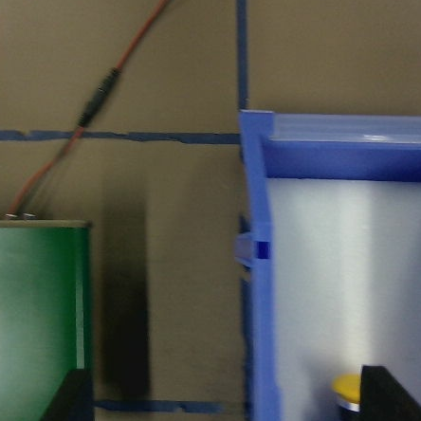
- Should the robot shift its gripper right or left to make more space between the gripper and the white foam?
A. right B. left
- B.
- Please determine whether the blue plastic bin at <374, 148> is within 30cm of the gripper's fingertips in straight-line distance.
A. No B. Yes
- B.
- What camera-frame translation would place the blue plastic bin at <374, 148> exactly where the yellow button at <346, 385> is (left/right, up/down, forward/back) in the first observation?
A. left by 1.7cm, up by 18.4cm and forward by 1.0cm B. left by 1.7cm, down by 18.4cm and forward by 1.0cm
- B.
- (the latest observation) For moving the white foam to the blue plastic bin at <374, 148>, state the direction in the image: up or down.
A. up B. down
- A.
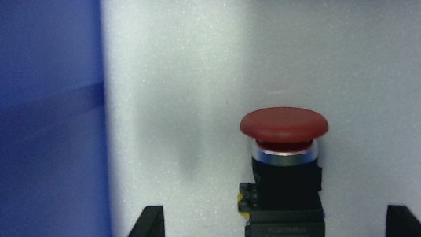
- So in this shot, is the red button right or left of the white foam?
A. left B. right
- B.
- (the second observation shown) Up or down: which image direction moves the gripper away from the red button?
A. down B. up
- A.
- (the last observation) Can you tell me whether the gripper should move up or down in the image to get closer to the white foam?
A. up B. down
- A.
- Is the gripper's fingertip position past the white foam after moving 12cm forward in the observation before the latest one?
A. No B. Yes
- A.
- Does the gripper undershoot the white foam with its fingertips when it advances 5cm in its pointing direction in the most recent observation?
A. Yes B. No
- B.
